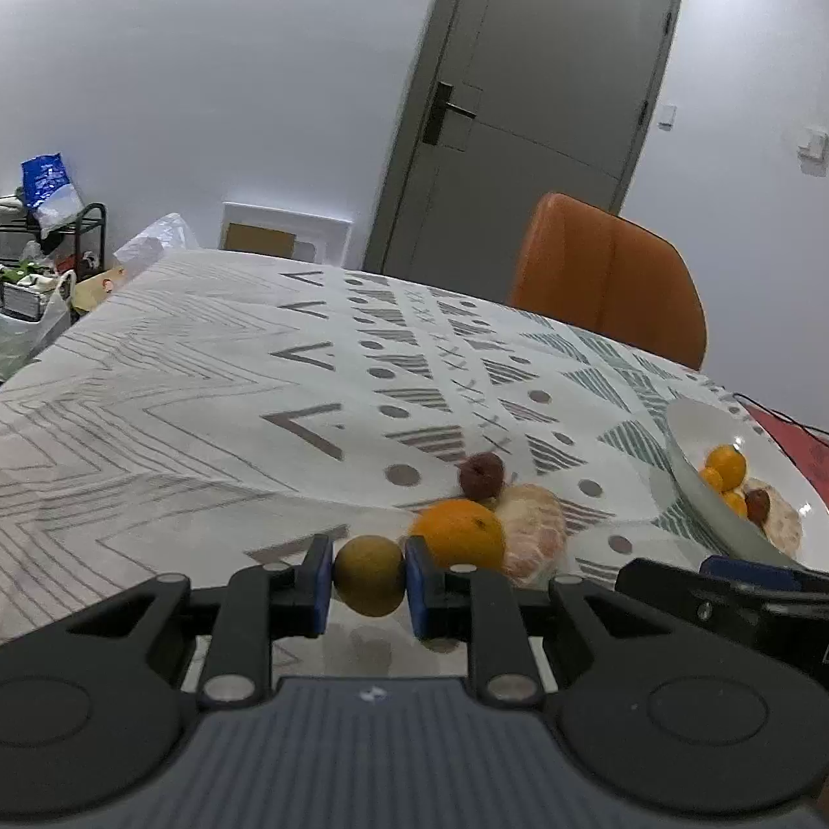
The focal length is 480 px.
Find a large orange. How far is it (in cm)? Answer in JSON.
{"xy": [461, 531], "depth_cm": 18.0}
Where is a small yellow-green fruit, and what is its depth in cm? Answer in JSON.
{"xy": [367, 566], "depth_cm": 12.9}
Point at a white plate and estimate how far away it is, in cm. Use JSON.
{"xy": [699, 428], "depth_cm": 34.7}
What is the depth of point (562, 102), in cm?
131.6
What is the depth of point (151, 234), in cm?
136.1
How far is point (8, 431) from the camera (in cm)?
19.4
